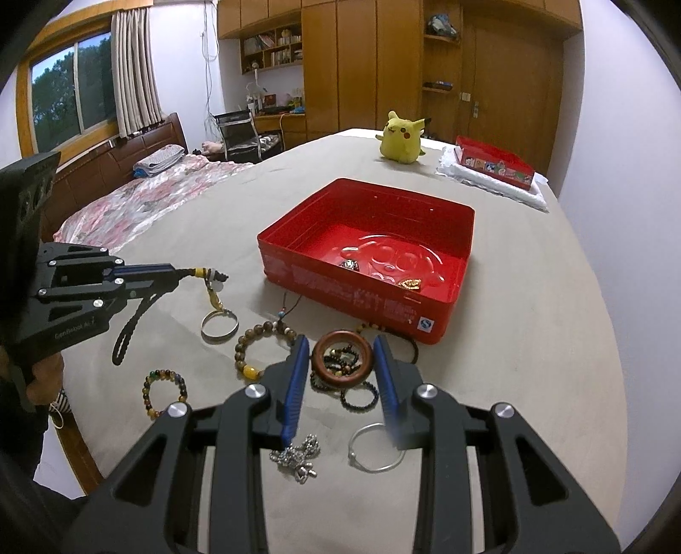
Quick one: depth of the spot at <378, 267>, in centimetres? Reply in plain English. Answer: Maybe 36.5 cm.
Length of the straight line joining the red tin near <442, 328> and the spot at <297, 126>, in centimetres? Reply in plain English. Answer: Roughly 263.2 cm.
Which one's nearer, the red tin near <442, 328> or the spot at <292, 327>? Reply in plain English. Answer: Going with the red tin near <442, 328>.
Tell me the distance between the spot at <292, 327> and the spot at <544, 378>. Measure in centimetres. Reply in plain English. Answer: About 30.6 cm, straight-line.
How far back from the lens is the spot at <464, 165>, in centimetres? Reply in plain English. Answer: It's roughly 65.0 cm from the lens.
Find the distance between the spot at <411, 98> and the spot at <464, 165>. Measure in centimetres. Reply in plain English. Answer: Roughly 150.6 cm.
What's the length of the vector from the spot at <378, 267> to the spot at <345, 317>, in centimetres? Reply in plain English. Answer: The distance is about 10.1 cm.
